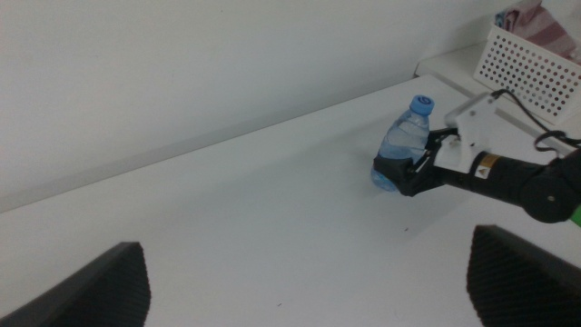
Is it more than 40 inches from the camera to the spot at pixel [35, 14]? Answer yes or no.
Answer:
No.
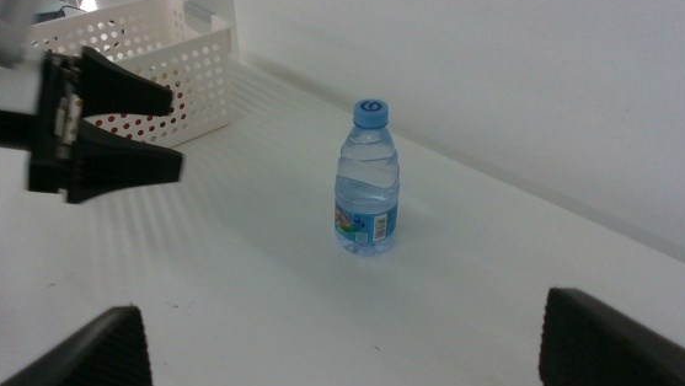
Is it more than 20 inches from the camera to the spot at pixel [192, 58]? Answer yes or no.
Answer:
Yes.
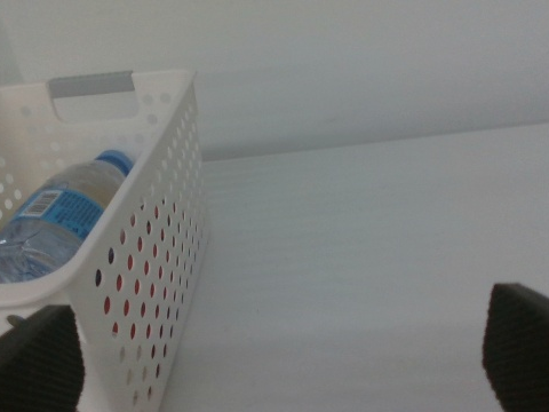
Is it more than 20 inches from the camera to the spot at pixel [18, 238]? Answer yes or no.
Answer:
No.
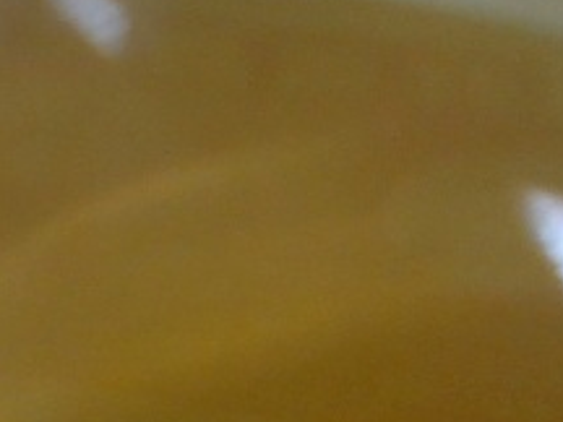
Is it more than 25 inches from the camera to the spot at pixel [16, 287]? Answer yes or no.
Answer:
No.
